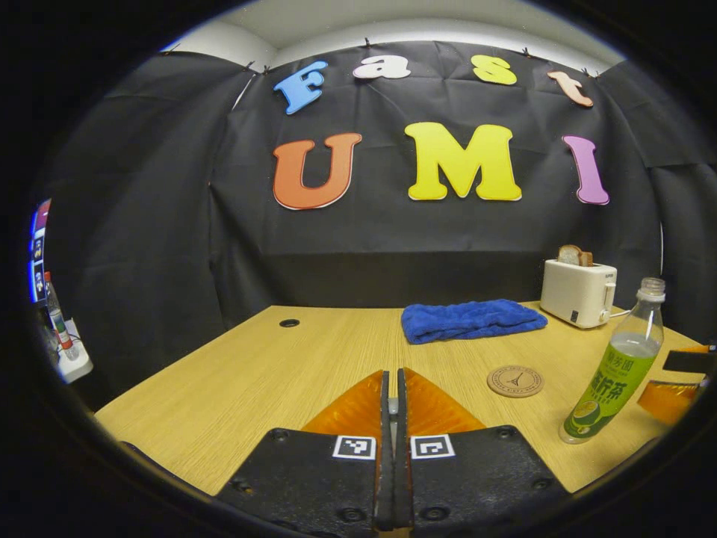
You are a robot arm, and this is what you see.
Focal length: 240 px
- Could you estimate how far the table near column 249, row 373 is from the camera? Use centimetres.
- 32.6 cm
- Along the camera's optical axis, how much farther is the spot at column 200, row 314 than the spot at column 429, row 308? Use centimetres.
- 16.9 cm
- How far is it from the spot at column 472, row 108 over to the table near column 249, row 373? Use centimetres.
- 96.8 cm
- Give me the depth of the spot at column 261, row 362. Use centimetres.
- 36.7 cm
